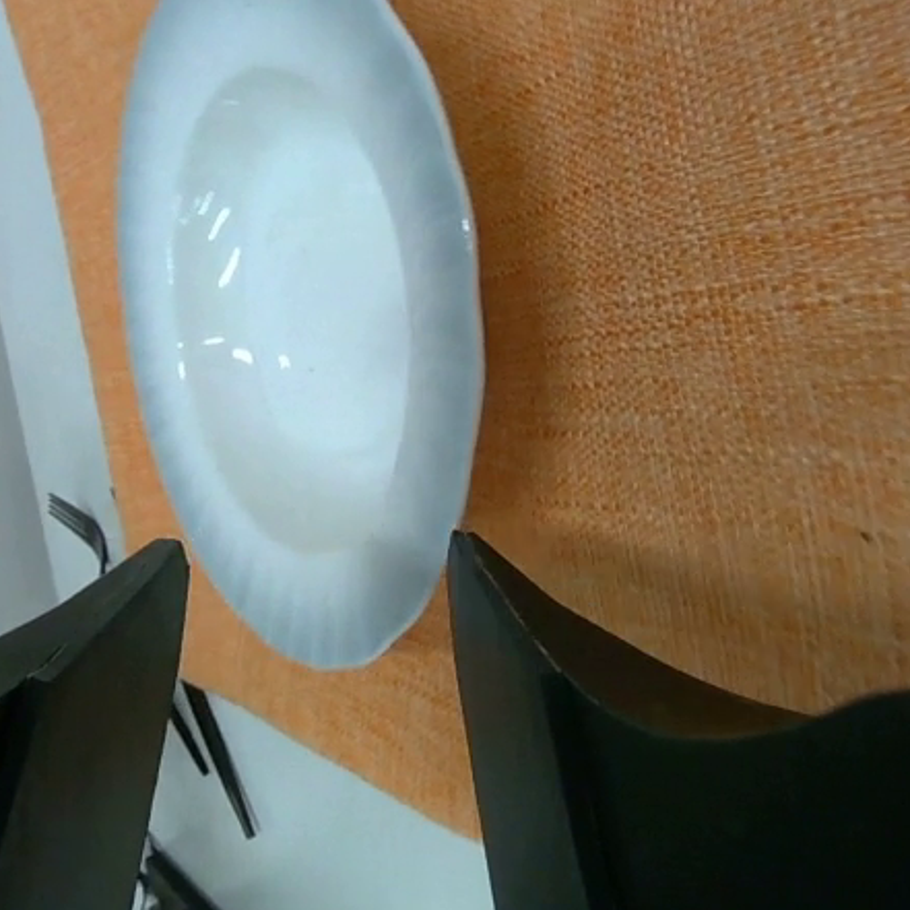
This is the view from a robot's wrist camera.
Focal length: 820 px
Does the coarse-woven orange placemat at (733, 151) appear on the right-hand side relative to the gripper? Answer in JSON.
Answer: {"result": true}
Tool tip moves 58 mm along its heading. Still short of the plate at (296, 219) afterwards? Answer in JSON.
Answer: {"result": true}
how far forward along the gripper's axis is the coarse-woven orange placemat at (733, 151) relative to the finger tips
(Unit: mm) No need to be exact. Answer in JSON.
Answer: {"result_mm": 35}
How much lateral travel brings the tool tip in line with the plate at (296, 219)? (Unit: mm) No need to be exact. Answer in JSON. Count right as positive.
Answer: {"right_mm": -8}
